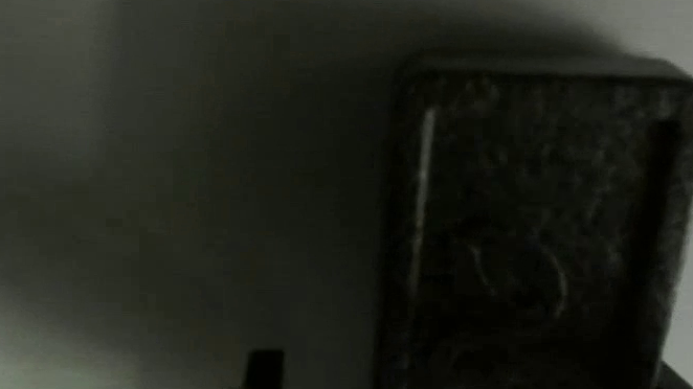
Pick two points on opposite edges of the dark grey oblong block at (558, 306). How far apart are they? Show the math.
True span ≈ 4.8 cm
Opposite edges: (382, 293), (669, 315)
Span in pixels = √((669 - 382)² + (315 - 293)²) = 288 px
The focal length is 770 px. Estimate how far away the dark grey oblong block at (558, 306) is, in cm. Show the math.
Distance from the camera = focal length · true span / span in pixels = 770 · 4.8 / 288 = 12.8 cm
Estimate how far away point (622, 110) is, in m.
0.118
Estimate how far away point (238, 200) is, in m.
0.160
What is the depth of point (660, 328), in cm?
12.9
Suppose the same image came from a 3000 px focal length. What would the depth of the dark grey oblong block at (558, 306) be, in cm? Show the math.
Distance from the camera = focal length · true span / span in pixels = 3000 · 4.8 / 288 = 50.0 cm
